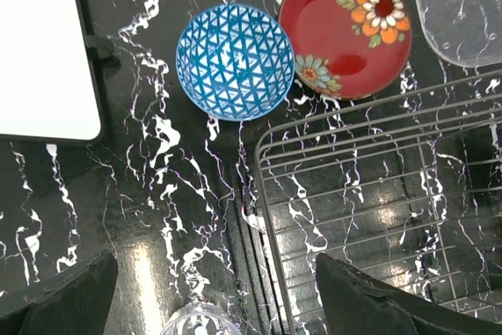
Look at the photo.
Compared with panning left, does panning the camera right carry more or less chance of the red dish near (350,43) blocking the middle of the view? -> more
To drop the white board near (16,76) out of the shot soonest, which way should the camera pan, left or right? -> right
